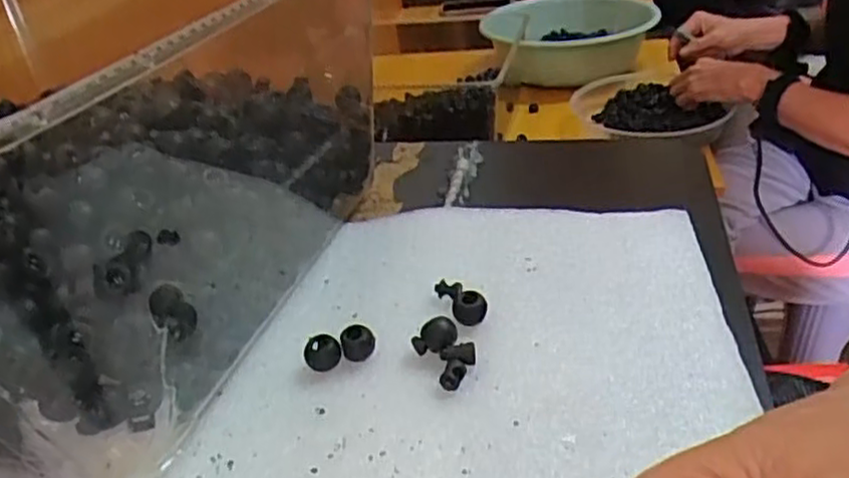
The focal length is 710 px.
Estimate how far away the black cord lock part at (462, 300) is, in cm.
32.9
